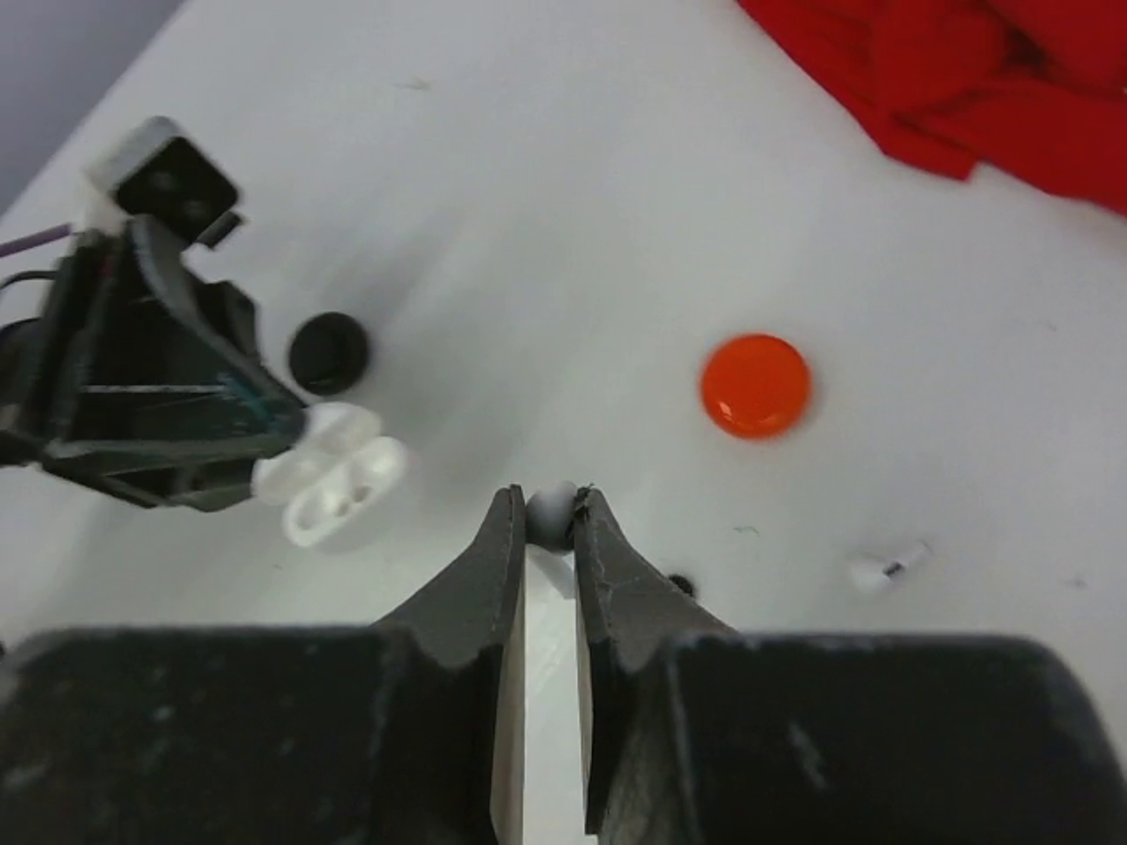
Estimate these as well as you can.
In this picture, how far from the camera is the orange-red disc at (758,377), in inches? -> 11.9 inches
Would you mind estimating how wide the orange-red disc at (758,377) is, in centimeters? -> 4.8 centimeters
